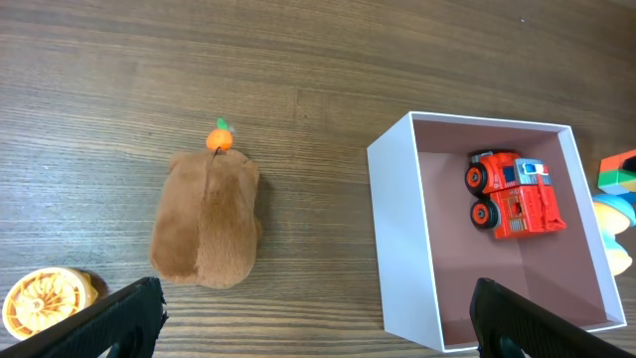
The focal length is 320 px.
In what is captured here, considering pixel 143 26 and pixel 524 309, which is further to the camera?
pixel 143 26

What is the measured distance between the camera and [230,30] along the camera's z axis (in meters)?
0.36

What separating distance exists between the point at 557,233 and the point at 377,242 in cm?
18.8

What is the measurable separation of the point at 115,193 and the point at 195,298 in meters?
0.12

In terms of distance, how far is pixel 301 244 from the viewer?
314mm

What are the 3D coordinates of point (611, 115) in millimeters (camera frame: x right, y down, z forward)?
(455, -99, 496)

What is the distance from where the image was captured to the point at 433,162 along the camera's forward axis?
37.9 centimetres

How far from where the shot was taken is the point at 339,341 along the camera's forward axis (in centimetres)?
29.9

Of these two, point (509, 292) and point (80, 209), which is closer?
point (509, 292)

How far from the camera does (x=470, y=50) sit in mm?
451

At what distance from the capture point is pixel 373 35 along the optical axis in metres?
0.41

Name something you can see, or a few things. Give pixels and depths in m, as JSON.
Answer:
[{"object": "brown plush", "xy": [207, 219], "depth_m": 0.213}, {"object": "orange slice toy", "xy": [40, 299], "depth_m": 0.227}, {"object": "truck", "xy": [512, 194], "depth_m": 0.329}]

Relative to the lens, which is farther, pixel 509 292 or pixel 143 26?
pixel 143 26

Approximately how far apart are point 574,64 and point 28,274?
28.40 inches

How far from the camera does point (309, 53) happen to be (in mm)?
377

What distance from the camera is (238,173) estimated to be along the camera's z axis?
24.8cm

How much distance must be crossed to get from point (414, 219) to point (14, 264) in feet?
1.04

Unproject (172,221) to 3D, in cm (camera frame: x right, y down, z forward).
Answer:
(-9.8, 2.8, 21.4)
